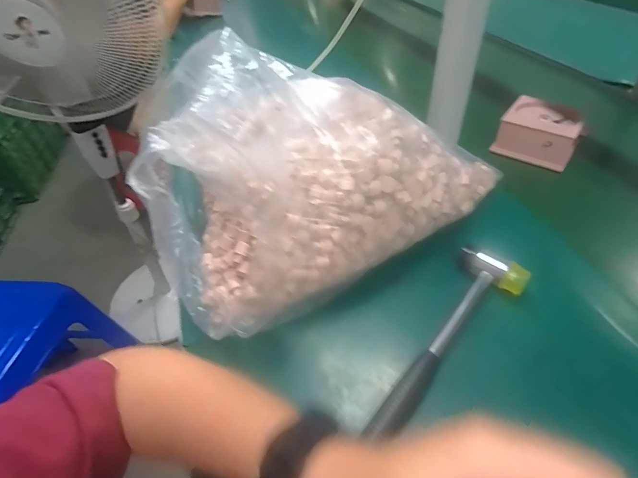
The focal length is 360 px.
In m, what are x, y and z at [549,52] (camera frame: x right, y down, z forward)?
(0.557, -0.452, 0.858)

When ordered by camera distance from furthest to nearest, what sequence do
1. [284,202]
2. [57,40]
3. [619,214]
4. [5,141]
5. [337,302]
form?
[5,141] > [619,214] > [57,40] > [337,302] > [284,202]

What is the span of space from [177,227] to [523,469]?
0.394 meters

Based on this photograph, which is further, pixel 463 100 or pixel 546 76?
pixel 546 76

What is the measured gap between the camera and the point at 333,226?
0.350 metres

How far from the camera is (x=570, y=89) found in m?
0.761

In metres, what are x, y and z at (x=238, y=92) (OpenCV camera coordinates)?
(-0.059, -0.108, 0.266)

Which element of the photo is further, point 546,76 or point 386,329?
point 546,76

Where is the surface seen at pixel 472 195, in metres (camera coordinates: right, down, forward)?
(0.192, -0.054, 0.449)

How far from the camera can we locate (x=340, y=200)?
0.340 meters

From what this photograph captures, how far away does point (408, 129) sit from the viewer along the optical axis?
39.6 cm

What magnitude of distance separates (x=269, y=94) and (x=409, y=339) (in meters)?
0.290

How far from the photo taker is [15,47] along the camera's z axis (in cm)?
62.1

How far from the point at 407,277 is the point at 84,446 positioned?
318 mm

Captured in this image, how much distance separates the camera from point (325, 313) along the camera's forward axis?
15.26 inches

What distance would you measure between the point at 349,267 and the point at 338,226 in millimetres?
51

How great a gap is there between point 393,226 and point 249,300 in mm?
164

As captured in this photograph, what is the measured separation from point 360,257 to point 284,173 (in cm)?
11.6

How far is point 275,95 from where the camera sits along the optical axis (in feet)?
0.948

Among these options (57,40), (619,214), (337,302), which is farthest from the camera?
(619,214)

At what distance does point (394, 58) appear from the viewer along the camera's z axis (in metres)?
1.968

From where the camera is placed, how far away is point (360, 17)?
71.06 inches

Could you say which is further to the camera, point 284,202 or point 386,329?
point 386,329
